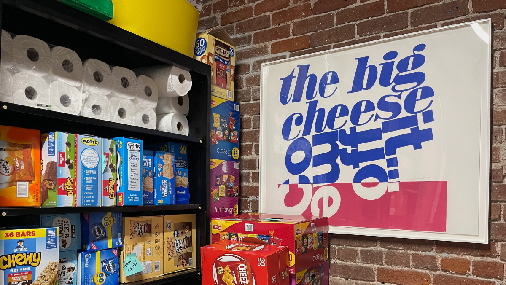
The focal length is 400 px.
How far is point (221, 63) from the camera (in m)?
2.22
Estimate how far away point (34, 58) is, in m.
1.42
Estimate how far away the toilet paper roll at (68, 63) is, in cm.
154.2
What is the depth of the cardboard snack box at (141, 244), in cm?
177.8
